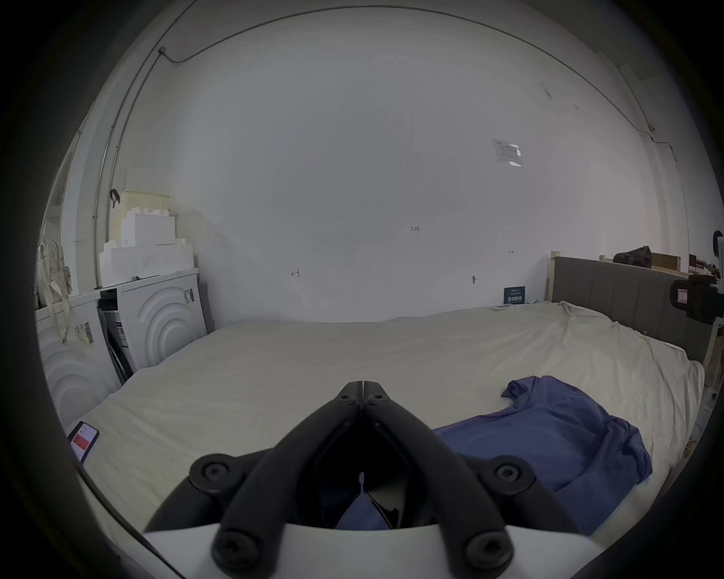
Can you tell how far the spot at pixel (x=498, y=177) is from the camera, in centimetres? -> 98.4 centimetres.
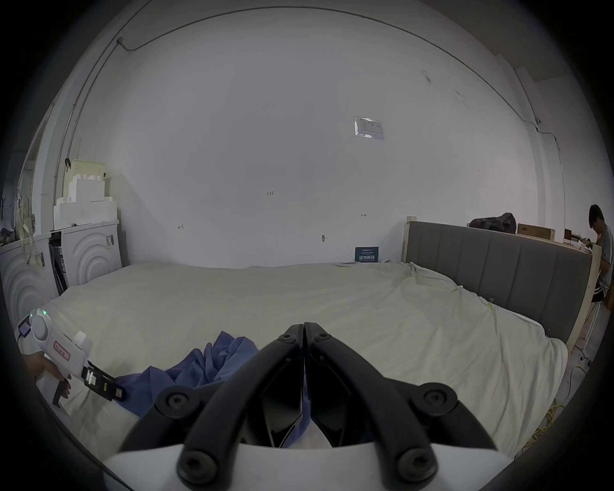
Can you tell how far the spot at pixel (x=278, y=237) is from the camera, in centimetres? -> 113.0 centimetres.
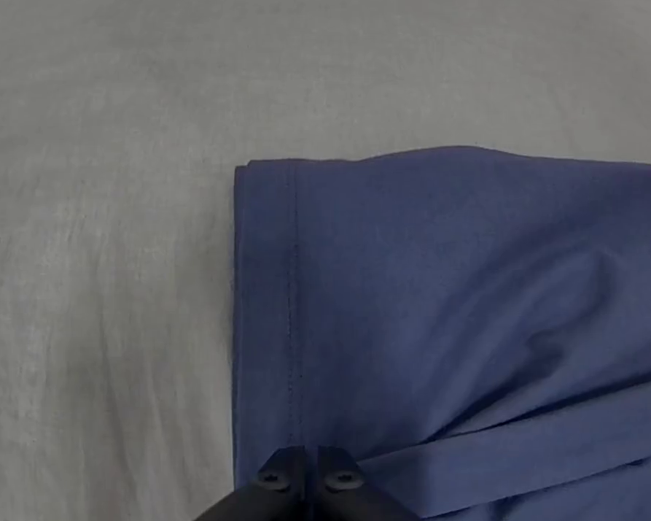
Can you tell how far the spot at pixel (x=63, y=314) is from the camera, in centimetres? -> 12.5 centimetres.
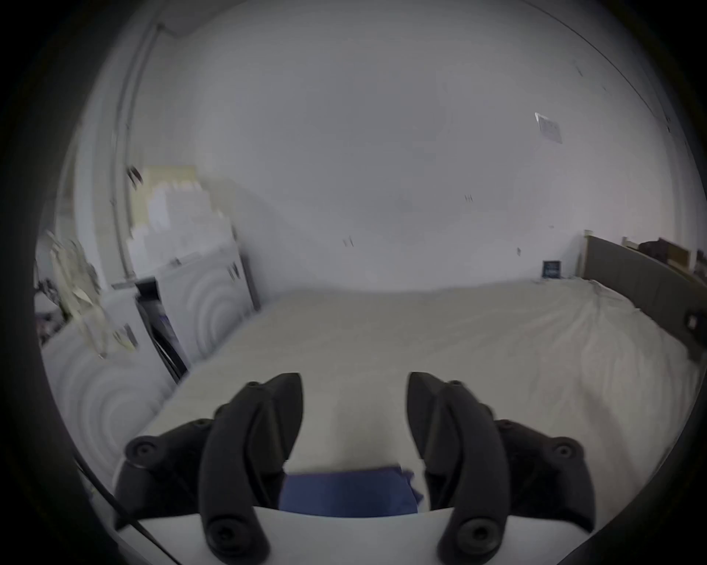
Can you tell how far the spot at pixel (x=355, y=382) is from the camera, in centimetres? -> 51.1 centimetres.
